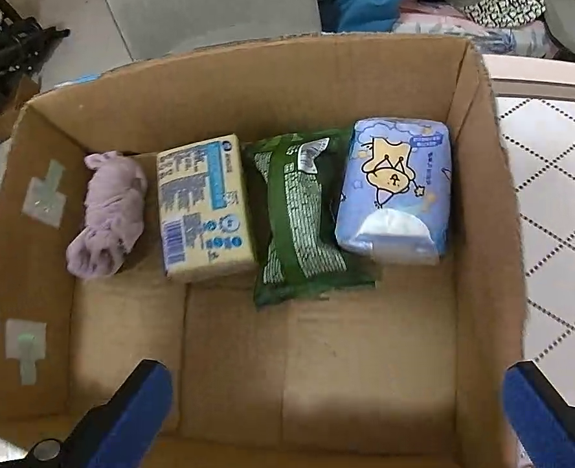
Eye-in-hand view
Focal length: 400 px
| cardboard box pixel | x=491, y=225 |
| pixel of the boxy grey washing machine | boxy grey washing machine not visible |
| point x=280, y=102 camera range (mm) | 255 |
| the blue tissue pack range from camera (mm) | 243 |
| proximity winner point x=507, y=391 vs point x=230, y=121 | point x=507, y=391 |
